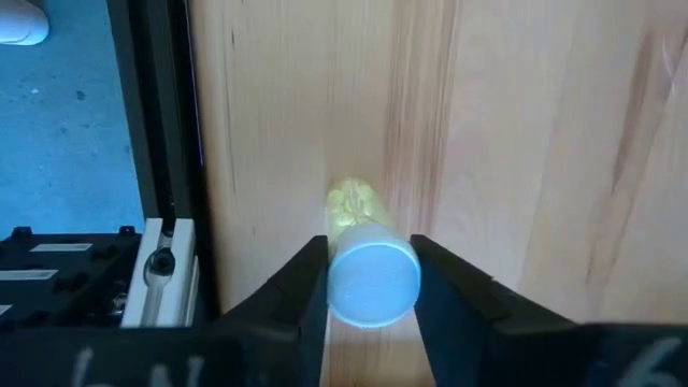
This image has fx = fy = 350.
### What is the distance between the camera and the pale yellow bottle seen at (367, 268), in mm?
90mm

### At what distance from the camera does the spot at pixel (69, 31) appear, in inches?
28.1in

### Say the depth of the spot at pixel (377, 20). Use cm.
13.3cm

